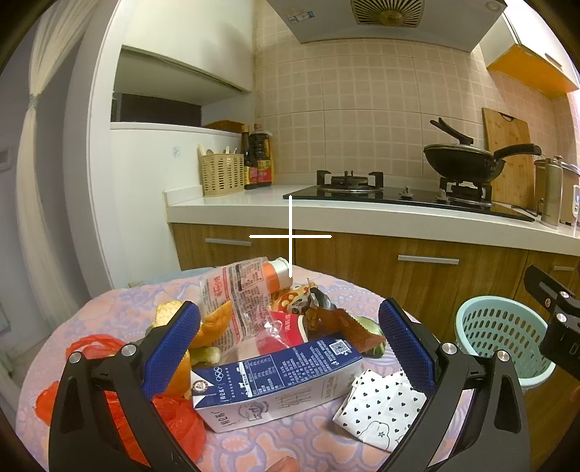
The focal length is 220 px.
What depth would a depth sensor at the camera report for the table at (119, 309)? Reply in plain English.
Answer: The camera depth at the table at (119, 309) is 27.6 centimeters.
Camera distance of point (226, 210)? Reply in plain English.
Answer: In this image, the depth of point (226, 210) is roughly 52.3 centimeters.
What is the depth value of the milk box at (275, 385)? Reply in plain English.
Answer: Along the camera's viewing axis, the milk box at (275, 385) is 13.4 centimeters out.
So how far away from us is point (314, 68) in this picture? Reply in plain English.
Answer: The depth of point (314, 68) is 83.2 centimeters.
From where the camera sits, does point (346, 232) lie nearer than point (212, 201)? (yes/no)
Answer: Yes
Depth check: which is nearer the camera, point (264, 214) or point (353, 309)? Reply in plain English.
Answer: Looking at point (264, 214) and point (353, 309), the camera sits closer to point (353, 309).
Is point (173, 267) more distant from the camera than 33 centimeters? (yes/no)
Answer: Yes
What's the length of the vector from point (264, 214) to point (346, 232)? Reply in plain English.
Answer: The distance separating point (264, 214) and point (346, 232) is roughly 18.0 centimeters.
